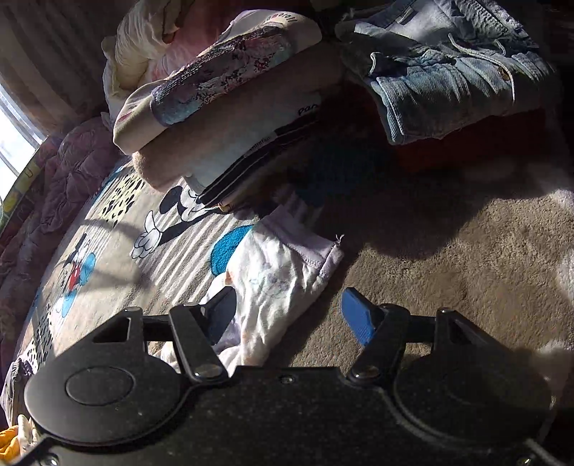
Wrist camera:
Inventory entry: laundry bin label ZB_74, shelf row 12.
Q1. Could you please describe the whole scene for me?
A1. A black two-fingered gripper is in the foreground, with a crumpled pale cloth just beyond it on a soft, brownish surface that has cartoon-mouse designs on one side. Stacks of folded clothes and fabrics sit toward the back. Bright sunlight falls across parts of the scene, leaving other areas in deep shadow.

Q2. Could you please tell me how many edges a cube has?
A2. A cube has twelve edges.

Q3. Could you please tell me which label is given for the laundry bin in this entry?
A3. ZB_74

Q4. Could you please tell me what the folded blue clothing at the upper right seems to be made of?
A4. It seems to be made of denim.

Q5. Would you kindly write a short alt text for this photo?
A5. A black gripper reaches toward a crumpled white cloth, with piles of folded laundry on a soft surface behind it.

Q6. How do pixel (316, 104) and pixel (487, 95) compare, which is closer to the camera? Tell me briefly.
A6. Going with pixel (487, 95).

